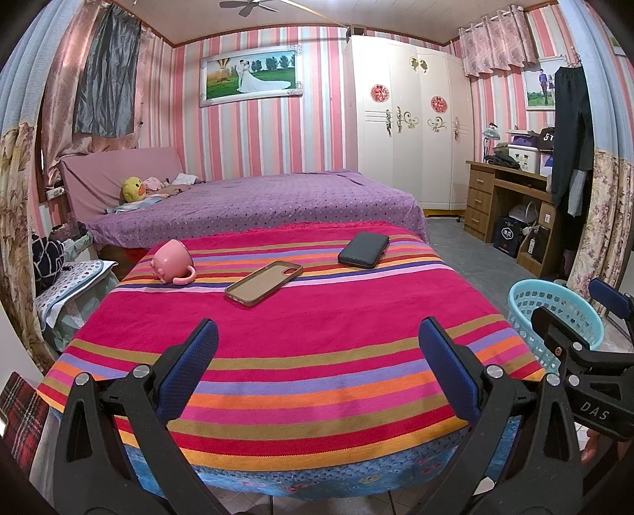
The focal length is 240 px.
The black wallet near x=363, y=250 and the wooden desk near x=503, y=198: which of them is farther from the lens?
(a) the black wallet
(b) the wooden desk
(b) the wooden desk
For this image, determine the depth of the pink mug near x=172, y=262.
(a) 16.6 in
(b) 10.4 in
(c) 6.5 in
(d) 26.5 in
(a) 16.6 in
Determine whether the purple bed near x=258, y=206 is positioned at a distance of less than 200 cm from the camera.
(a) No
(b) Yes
(b) Yes
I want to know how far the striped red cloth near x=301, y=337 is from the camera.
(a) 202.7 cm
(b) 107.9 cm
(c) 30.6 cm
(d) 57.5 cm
(c) 30.6 cm
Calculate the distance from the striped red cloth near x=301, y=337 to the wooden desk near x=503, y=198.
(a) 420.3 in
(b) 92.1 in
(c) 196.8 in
(b) 92.1 in
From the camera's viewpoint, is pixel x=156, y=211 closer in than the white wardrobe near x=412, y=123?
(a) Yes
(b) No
(a) Yes
